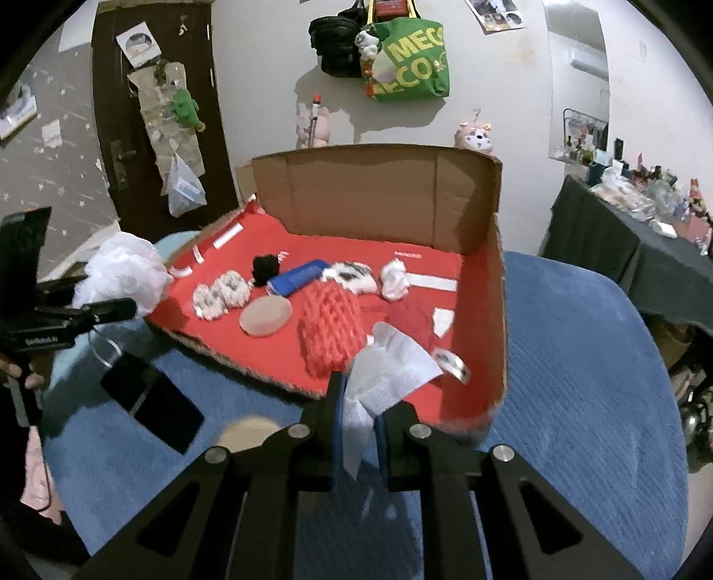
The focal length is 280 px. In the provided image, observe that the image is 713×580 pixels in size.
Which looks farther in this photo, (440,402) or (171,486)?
(440,402)

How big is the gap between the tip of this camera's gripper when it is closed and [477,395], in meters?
0.083

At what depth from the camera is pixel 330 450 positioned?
7.2cm

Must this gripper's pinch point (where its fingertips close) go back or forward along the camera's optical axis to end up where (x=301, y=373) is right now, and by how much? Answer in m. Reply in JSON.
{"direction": "forward", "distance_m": 0.084}

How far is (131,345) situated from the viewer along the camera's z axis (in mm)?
254

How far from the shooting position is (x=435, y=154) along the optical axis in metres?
0.270

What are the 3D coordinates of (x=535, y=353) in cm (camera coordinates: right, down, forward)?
(16.2, 3.9, 20.9)

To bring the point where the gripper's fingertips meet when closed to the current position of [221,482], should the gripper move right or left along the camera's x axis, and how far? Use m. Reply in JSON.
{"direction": "left", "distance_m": 0.036}

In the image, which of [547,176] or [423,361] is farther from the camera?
[547,176]

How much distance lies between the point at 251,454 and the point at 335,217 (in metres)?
0.354

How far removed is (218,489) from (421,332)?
6.82 inches

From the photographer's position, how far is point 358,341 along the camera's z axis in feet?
0.618

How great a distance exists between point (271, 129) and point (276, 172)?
46.25 inches

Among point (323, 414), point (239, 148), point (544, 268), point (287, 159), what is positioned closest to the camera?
point (323, 414)

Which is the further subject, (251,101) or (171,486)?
(251,101)

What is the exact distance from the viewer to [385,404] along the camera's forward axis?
91 millimetres

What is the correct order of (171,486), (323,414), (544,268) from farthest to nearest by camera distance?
(544,268)
(323,414)
(171,486)

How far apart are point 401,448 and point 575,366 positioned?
0.220m

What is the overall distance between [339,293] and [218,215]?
1593 mm

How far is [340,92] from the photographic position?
94.8 centimetres

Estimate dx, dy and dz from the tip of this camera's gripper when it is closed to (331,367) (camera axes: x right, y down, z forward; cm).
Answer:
(-1.9, 0.3, 5.6)

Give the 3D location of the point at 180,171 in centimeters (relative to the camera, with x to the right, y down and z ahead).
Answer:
(-85.5, -66.6, 98.9)

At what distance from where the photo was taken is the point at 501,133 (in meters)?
0.838

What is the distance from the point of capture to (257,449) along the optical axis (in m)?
0.071

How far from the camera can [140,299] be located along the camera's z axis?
0.168m

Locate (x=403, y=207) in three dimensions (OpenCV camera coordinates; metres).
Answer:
(0.059, -0.130, 0.329)

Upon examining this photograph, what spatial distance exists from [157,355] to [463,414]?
0.302 metres
